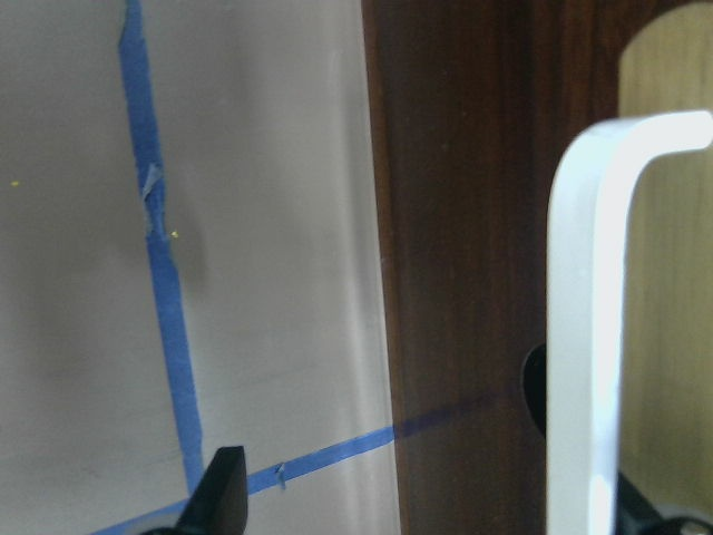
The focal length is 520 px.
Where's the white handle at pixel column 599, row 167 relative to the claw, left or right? I'm going with right.
